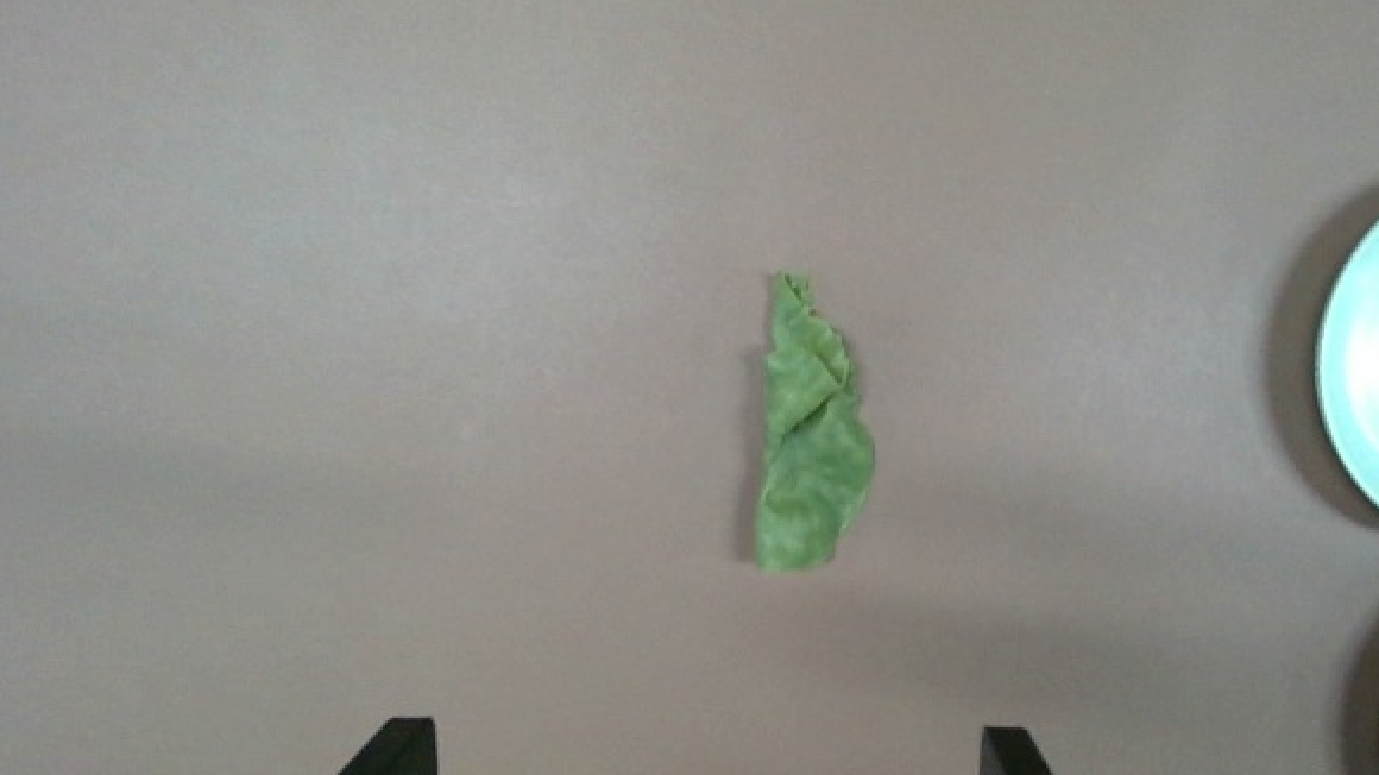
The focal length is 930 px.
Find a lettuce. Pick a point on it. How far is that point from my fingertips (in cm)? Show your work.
Where the fingertips would meet: pixel (710, 772), depth ≈ 16.4 cm
Lettuce: pixel (809, 433), depth ≈ 47.3 cm
Ahead = object depth - fingertip depth = 47.3 - 16.4 = 30.9 cm
Right of the fingertips ≈ 3.1 cm
Down from the fingertips ≈ -5.7 cm
Total distance = √(ahead² + right² + down²) = √(30.9² + 3.1² + (-5.7)²) = 31.6 cm
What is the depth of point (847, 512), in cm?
48.6
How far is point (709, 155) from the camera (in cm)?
47.2
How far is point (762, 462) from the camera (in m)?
0.487
